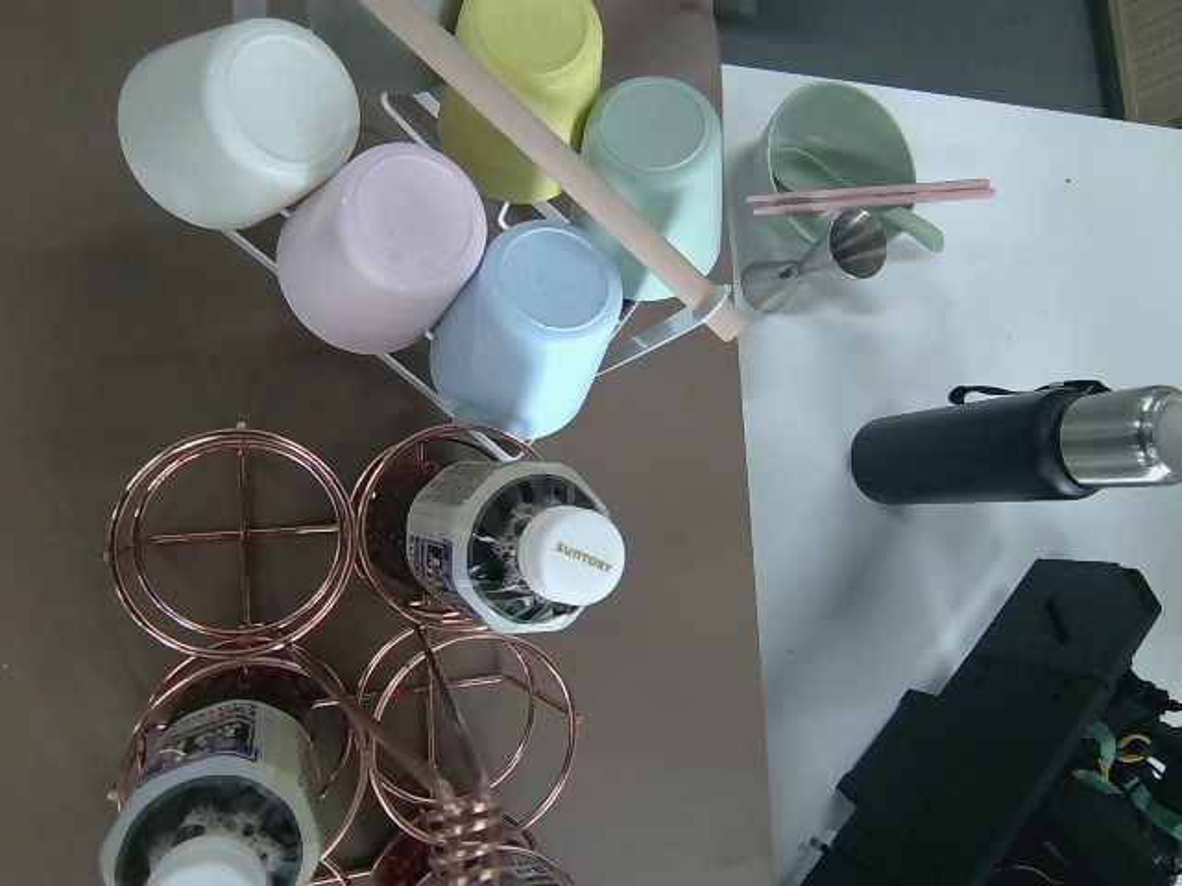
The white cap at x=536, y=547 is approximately 3 cm in width.
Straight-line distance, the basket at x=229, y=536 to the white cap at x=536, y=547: 23 cm.
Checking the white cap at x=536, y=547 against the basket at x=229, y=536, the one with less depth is the white cap.
